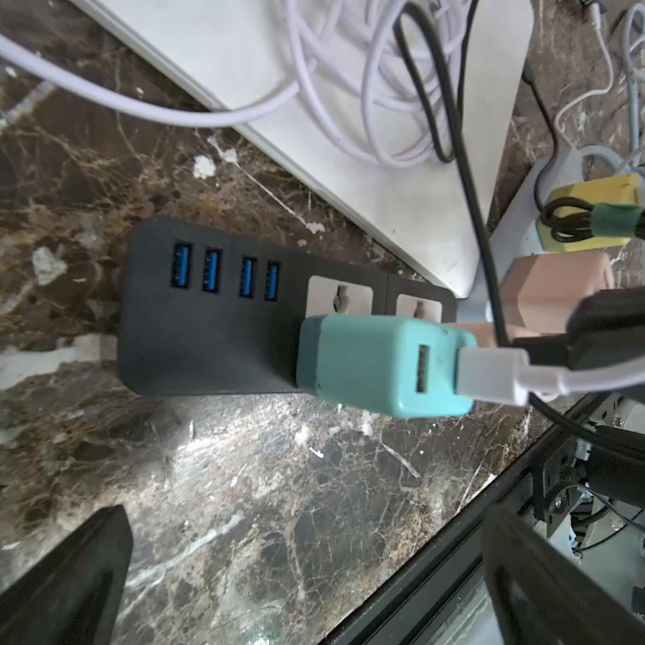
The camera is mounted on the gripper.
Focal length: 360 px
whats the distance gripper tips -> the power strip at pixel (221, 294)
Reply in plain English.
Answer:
6.6 cm away.
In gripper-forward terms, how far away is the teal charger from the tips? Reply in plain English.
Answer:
Around 2.0 cm to go.
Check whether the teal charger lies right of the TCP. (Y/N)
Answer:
Y
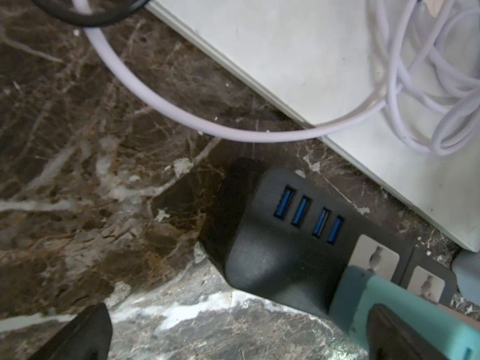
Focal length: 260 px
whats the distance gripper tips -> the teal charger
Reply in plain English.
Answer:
7.5 cm away.
